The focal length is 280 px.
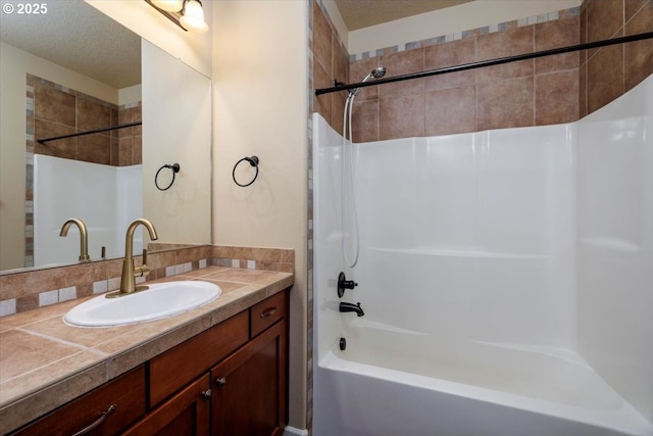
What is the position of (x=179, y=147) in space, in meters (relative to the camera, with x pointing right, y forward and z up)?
(-0.81, 1.53, 0.39)

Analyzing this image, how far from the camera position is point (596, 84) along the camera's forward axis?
1538 mm

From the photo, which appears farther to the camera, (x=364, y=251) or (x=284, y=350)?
(x=364, y=251)

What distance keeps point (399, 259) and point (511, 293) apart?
71cm

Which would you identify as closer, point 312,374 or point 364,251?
point 312,374

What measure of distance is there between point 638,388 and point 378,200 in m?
1.53

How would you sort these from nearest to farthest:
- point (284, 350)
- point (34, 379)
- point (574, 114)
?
1. point (34, 379)
2. point (284, 350)
3. point (574, 114)

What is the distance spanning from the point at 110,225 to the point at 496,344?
2237 mm

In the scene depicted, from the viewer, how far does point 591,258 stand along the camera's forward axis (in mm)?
1508

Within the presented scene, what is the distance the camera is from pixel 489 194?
1822mm

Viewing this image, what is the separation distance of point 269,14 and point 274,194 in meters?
0.97

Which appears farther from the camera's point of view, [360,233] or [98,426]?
[360,233]

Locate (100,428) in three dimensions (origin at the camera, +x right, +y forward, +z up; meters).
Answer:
(-0.50, 0.62, -0.46)

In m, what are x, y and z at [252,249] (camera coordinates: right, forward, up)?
(-0.41, 1.54, -0.17)

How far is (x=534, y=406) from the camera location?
109 centimetres

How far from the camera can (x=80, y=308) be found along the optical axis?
883mm

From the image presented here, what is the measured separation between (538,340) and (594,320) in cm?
34

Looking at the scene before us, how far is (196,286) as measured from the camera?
121cm

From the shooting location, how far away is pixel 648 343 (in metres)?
1.10

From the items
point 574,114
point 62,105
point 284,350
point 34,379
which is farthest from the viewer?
point 574,114

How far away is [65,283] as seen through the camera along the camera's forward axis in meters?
1.01

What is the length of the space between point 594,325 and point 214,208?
2.18 m

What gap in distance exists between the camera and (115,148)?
1.23m
